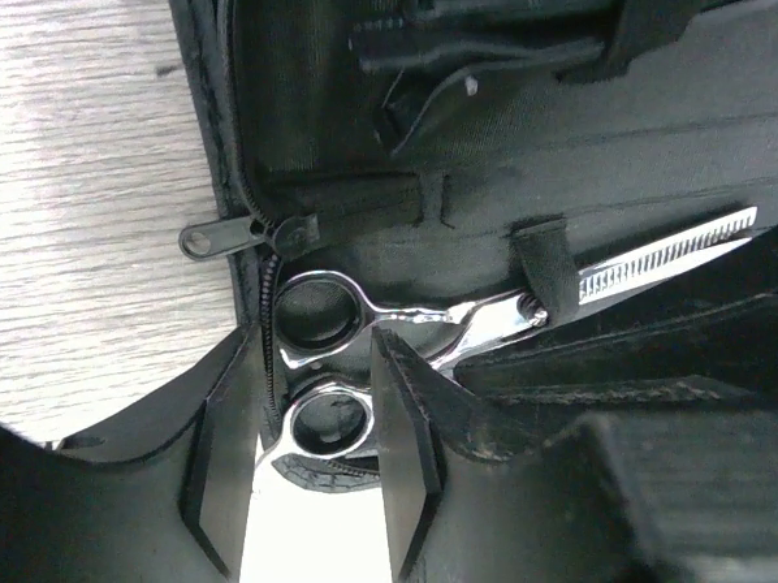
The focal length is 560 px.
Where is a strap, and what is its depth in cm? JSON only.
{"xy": [541, 245], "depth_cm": 15.8}
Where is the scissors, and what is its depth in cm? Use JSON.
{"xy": [498, 319], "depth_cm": 16.7}
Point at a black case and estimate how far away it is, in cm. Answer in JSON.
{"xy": [449, 150], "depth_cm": 14.0}
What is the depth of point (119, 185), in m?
0.137
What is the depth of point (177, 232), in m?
0.144
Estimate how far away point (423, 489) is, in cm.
7.1
